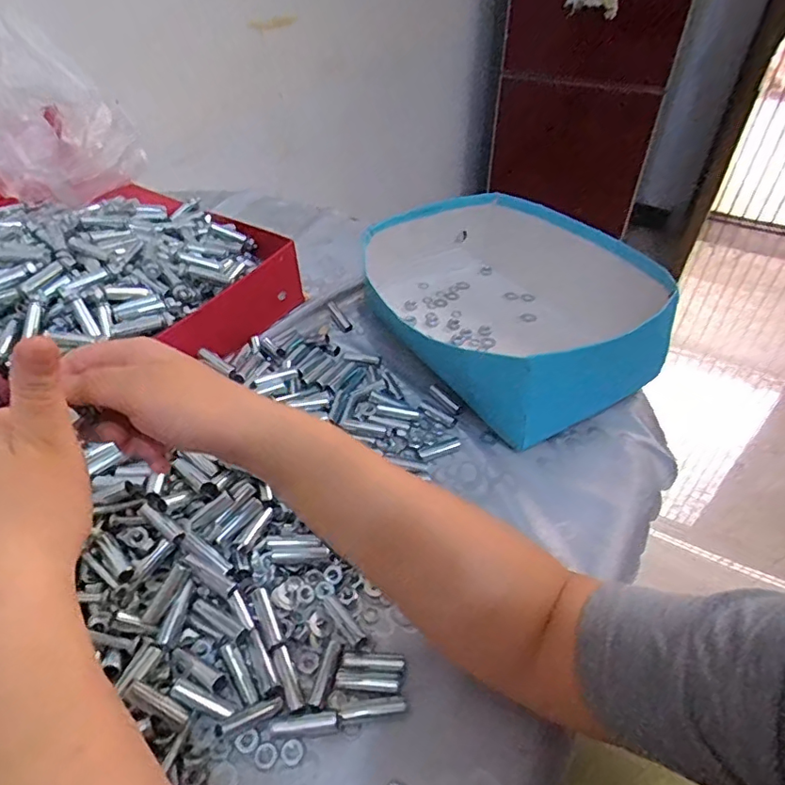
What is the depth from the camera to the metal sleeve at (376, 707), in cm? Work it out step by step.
Opposite edges: (338, 714), (406, 703)
True span across the line of sight ≈ 4.2 cm
Span in the image = √((406 - 338)² + (714 - 703)²) = 69 px
Focal length ≈ 530 px
Distance = focal length × true span / span in the image = 530 × 4.2 / 69 = 32.3 cm
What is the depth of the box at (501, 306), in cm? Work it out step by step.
Opposite edges: (417, 207), (618, 403)
True span across the line of sight ≈ 29.7 cm
Span in the image = √((618 - 417)² + (403 - 207)²) = 281 px
Distance = focal length × true span / span in the image = 530 × 29.7 / 281 = 56.0 cm
